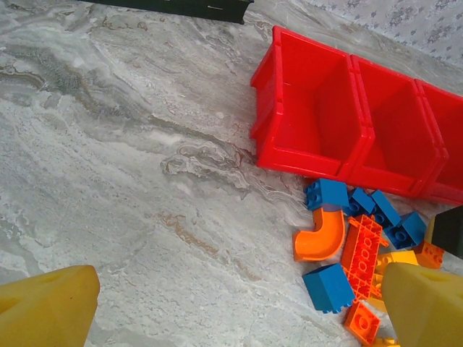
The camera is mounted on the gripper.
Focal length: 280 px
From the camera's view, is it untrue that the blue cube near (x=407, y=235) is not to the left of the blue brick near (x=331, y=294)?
no

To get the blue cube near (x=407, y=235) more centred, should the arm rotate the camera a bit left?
no

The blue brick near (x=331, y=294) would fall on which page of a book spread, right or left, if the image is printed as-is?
right

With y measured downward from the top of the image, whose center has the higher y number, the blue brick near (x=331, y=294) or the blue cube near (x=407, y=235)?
the blue brick

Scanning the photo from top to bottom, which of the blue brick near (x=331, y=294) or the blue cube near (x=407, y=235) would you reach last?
the blue brick

